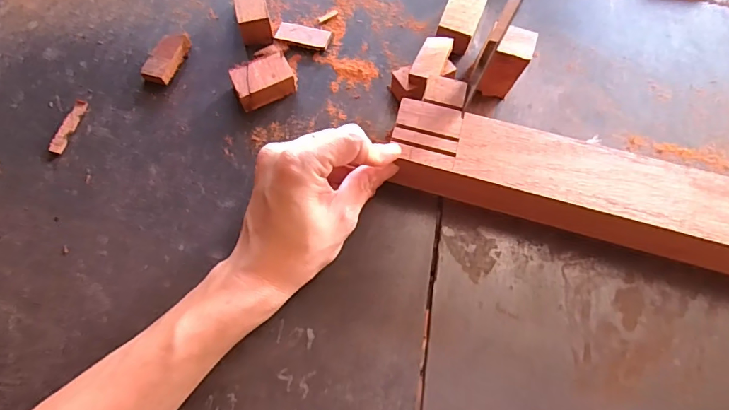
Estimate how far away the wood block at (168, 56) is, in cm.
40.7
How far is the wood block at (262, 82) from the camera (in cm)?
38.7
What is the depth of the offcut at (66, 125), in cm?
38.4
